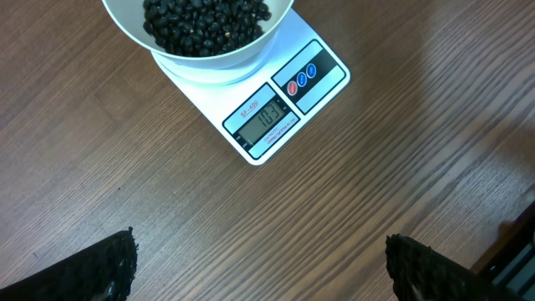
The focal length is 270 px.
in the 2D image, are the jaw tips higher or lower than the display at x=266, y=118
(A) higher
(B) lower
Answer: B
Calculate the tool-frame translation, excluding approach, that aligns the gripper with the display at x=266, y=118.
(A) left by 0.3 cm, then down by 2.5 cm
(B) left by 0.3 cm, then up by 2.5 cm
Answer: A
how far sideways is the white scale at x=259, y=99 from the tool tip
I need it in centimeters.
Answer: left by 1.0 cm
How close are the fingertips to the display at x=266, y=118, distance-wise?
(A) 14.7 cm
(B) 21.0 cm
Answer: B
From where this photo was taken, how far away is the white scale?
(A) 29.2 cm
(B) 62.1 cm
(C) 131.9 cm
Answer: A
